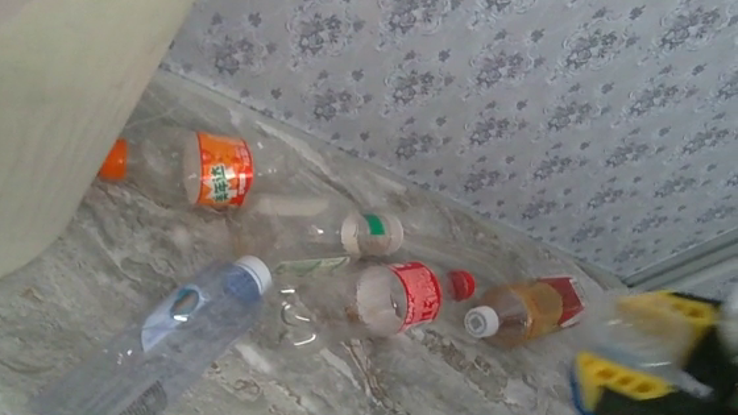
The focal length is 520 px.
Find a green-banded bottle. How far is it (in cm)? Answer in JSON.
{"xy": [341, 232], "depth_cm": 47.9}
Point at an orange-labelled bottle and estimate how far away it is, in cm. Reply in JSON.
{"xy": [204, 166], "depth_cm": 39.7}
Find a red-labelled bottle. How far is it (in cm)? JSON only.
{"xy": [402, 297], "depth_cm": 44.0}
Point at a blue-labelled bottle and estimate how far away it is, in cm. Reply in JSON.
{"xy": [160, 356], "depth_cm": 35.9}
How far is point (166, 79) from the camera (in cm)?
49.1
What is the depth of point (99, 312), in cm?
35.0
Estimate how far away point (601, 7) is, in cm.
46.4
